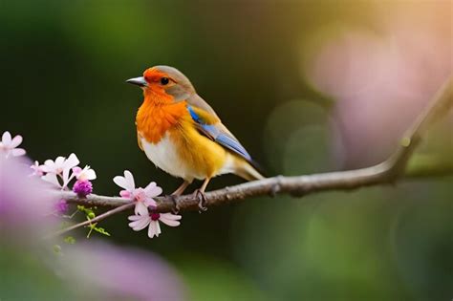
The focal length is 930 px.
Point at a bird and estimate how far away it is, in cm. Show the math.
Location: (185, 133)
Opposite edges: (138, 77), (245, 179)
Size in the image = sqrt((245 - 138)^2 + (179 - 77)^2) = 148 px
True size ≈ 10.8 cm
Distance from the camera = focal length * true size / size in the image = 930 * 10.8 / 148 = 67.9 cm
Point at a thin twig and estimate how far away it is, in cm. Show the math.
Location: (94, 219)
Opposite edges: (46, 237), (134, 204)
Size in the image = sqrt((134 - 46)^2 + (237 - 204)^2) = 94 px
True size ≈ 5.4 cm
Distance from the camera = focal length * true size / size in the image = 930 * 5.4 / 94 = 53.4 cm
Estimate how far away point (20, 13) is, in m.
0.940
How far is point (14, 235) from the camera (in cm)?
44.5
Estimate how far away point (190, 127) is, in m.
0.702
